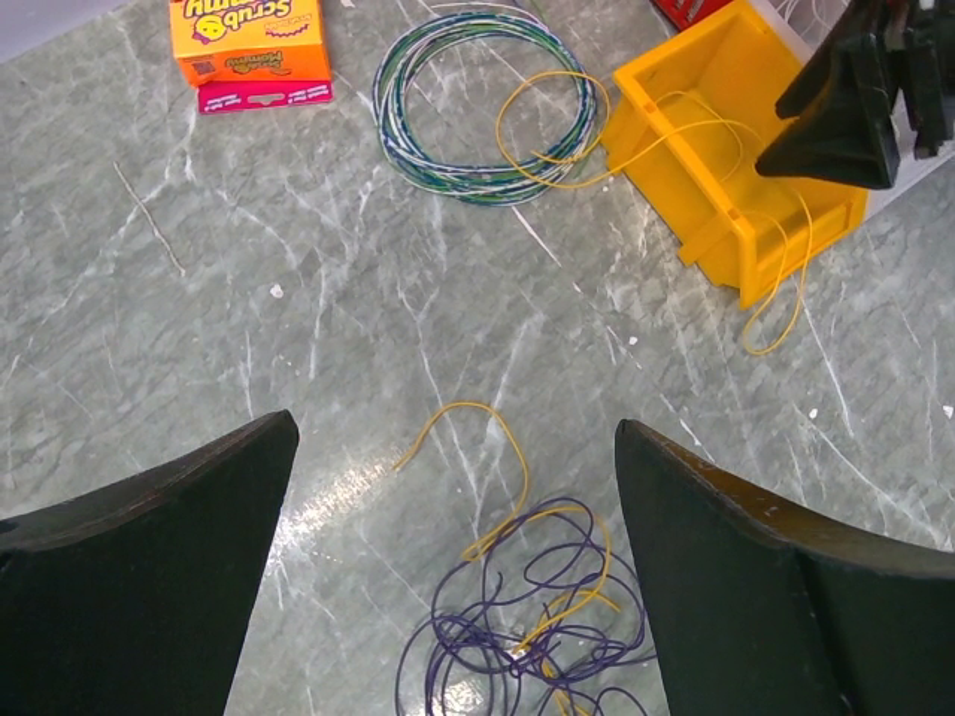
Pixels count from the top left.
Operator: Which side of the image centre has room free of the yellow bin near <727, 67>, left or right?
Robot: left
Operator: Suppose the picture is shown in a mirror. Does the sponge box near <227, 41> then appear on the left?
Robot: no
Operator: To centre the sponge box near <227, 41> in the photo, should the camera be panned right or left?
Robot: left
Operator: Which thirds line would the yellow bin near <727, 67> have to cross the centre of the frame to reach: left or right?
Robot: left
